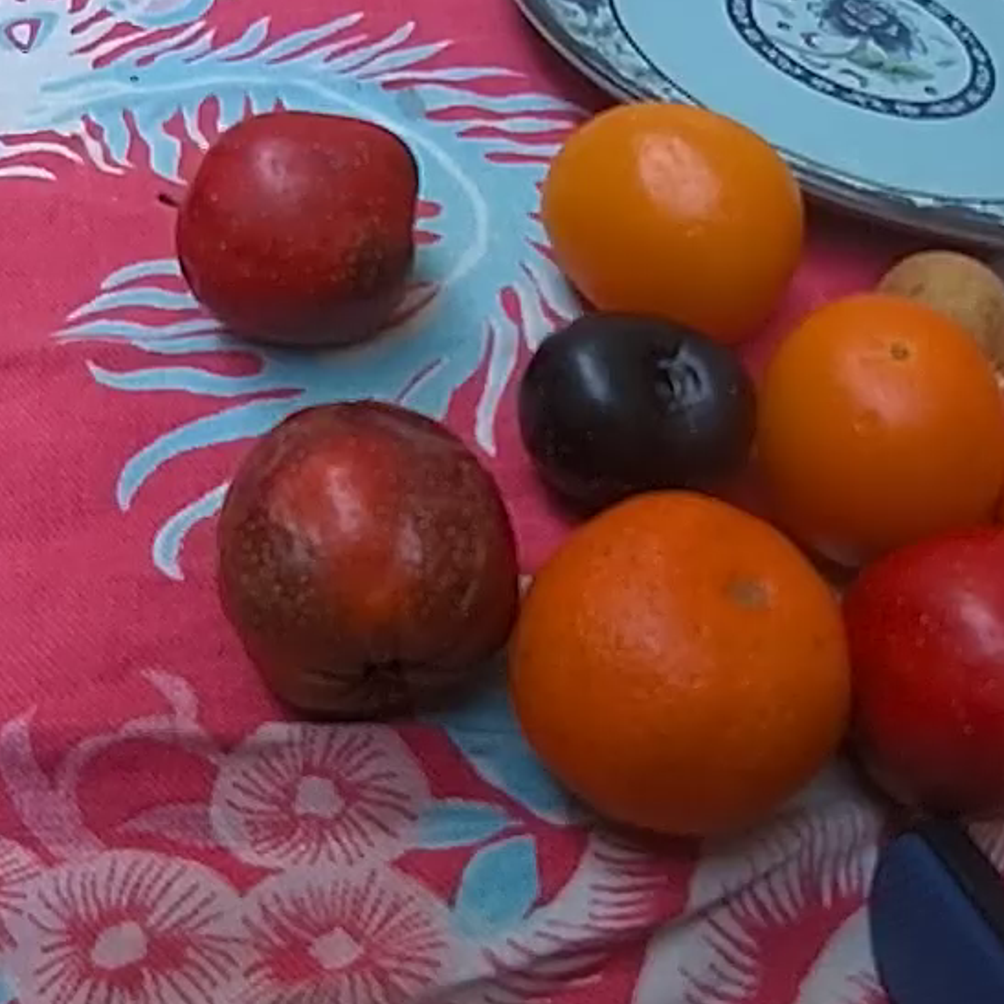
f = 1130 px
If this image were projected onto a thin screen and watched from in front of the screen, would the dark red fruit at <300, 210> appear to the left or right of the orange at <678, 648>? -> Left
If a pointer moved straight across the picture from right to left, would it pass the orange at <678, 648> before the dark red fruit at <300, 210>? -> Yes
If you slide a sheet of paper down over the printed photo from its top edge, which of the dark red fruit at <300, 210> or the orange at <678, 648> gets hidden first? -> The dark red fruit
Suppose the picture is drawn on a screen starting at its bottom row. Which shows up first, the orange at <678, 648> or the dark red fruit at <300, 210>? -> The orange
Between the blue-patterned plate at <942, 68> and the image centre, which has the larger pixel x-coordinate, the object or the centre? -> The object
